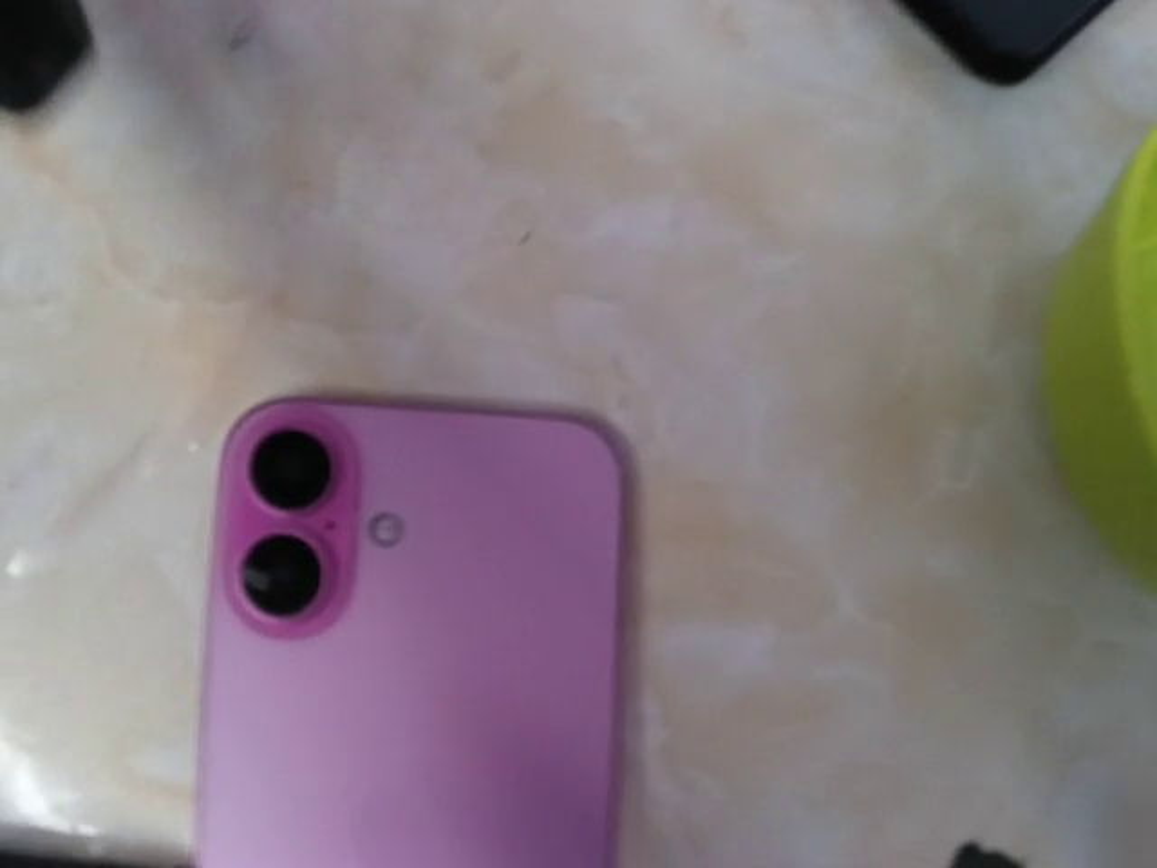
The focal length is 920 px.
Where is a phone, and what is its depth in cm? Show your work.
Pixel: (416, 595)
Endpoints: (208, 632), (618, 643)
Apparent size = √((618 - 208)² + (643 - 632)²) = 410 px
Real size ≈ 7.2 cm
Depth = focal length · real size / apparent size = 920 · 7.2 / 410 = 16.2 cm
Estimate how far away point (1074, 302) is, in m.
0.155
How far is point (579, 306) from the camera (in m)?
0.174
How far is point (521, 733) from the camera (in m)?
0.157
